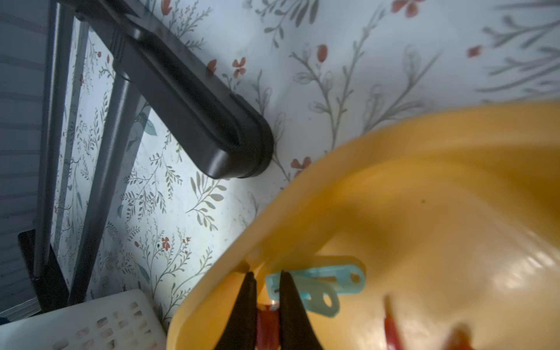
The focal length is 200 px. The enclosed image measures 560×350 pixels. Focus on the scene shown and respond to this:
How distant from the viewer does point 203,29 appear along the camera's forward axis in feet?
0.468

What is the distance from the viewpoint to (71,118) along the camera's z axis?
30.3 centimetres

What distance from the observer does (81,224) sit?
0.330 metres

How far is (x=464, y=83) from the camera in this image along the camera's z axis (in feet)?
0.244

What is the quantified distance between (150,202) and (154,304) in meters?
0.113

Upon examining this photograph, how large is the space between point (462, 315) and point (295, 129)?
4.34 inches

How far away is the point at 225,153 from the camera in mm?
99

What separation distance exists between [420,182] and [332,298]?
7.3 centimetres

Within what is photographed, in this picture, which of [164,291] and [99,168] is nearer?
[99,168]

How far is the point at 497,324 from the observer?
0.079 m

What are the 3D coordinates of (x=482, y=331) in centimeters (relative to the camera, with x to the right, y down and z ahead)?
(8.8, 6.2, 8.2)

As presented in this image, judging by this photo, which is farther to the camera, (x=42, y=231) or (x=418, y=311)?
(x=42, y=231)

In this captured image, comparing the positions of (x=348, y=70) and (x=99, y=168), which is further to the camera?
(x=99, y=168)

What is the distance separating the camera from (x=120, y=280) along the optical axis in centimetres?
26.9

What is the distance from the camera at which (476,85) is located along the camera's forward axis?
7.3 centimetres

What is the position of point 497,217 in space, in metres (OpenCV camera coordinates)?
(0.088, 0.017, 0.076)

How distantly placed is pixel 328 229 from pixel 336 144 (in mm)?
44
